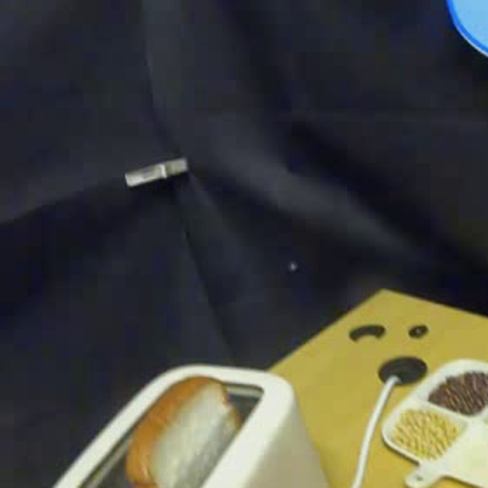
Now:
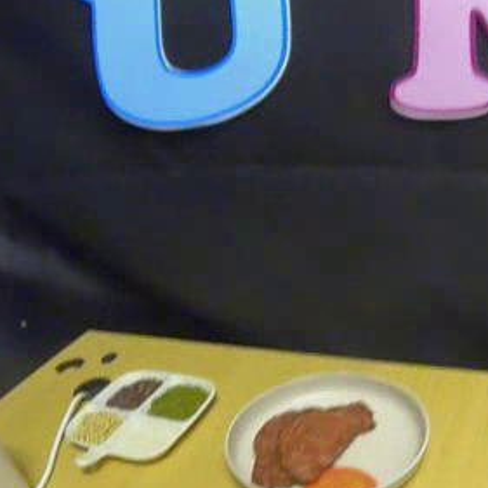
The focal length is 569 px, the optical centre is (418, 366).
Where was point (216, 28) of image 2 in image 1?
out of view
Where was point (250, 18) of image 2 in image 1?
out of view
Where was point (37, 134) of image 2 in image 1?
[347, 58]
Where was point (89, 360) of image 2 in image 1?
[391, 329]
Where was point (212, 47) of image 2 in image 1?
out of view
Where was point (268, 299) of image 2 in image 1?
out of view
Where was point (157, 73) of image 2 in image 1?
out of view
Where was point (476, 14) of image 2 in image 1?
out of view
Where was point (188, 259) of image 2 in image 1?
out of view
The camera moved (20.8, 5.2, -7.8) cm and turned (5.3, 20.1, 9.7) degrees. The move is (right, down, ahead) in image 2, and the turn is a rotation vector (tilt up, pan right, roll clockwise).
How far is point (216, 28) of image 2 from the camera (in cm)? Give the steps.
Match in image 1: out of view, so can't triangulate
Depth by eye ~ 52.2 cm
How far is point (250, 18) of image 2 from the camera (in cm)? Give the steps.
Match in image 1: out of view, so can't triangulate
Depth by eye ~ 50.9 cm
